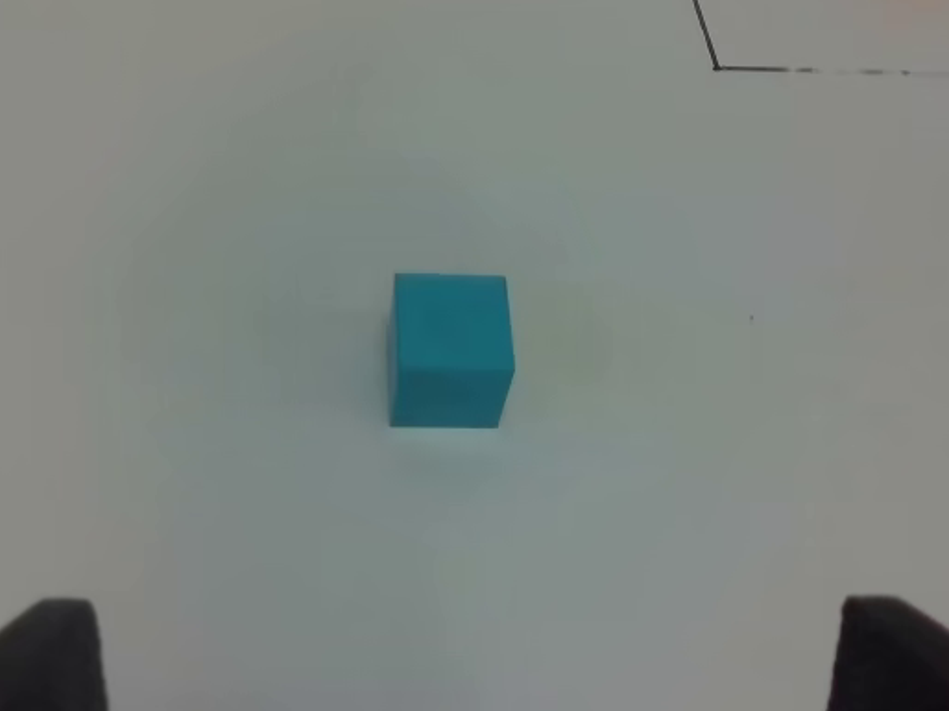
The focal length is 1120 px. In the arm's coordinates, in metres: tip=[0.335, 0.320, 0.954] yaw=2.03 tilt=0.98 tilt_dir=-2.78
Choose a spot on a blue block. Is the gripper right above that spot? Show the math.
Blue block: at (449, 340)
Where the gripper would land: below the image
Gap right in the image ≈ 0.025 m
Gap up in the image ≈ 0.165 m
Image right, in the arm's axes = (cos(yaw), sin(yaw)) = (cos(2.03), sin(2.03)) = (-0.443, 0.896)
Image up, in the arm's axes = (-sin(yaw), cos(yaw)) = (-0.896, -0.443)
Move = gap right × image right + gap up × image up = 0.025 × (-0.443, 0.896) + 0.165 × (-0.896, -0.443) = (-0.159, -0.051) m
Goal = tip + move = (0.335, 0.320) + (-0.159, -0.051) = (0.176, 0.269) m
Distance to move = √((-0.159)² + (-0.051)²) = 0.167 m
Lined up (within 0.02 m)? 0.167 ≥ 0.02, so no
